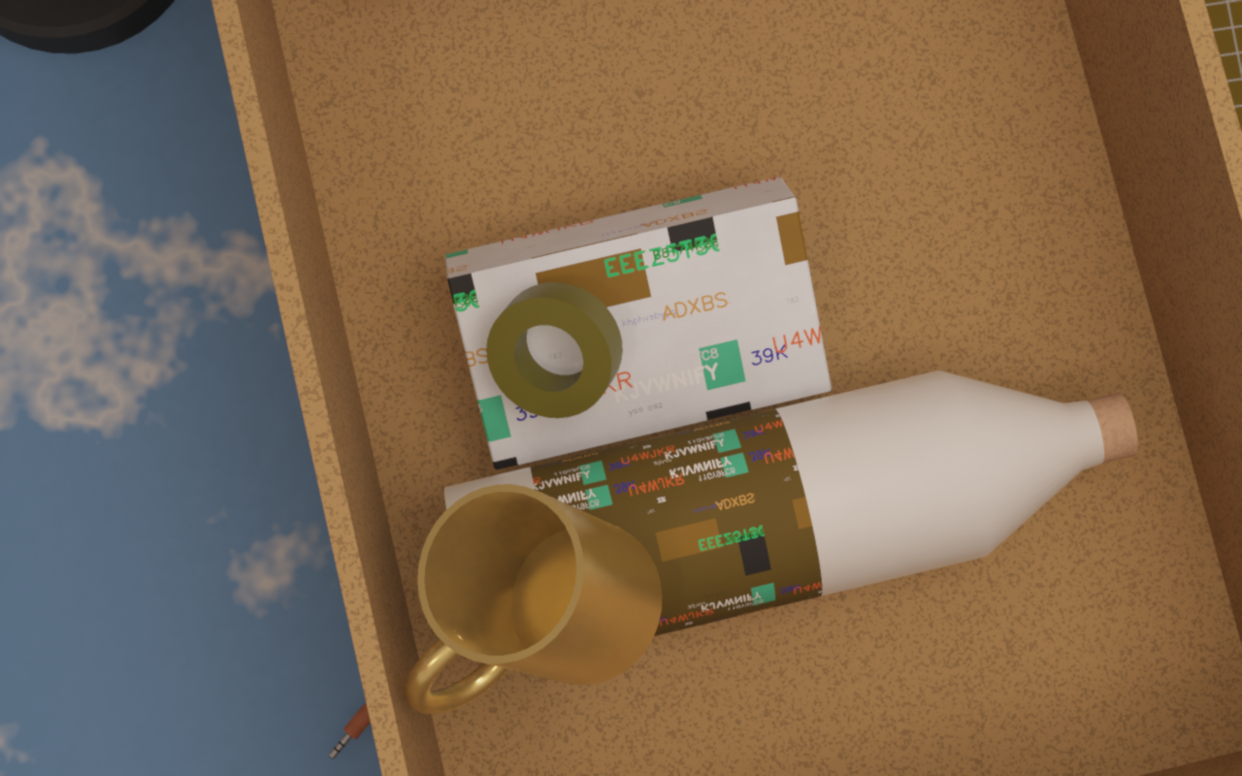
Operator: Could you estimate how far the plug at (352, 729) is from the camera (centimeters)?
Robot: 103 cm
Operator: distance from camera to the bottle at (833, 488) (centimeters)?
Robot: 96 cm
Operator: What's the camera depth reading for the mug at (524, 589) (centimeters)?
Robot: 95 cm
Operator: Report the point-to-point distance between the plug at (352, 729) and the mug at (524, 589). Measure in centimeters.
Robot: 14 cm
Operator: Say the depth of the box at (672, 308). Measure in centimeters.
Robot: 100 cm
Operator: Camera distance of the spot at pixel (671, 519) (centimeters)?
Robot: 96 cm
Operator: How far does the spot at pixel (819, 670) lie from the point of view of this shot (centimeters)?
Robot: 104 cm
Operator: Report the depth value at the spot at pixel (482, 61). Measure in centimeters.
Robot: 108 cm
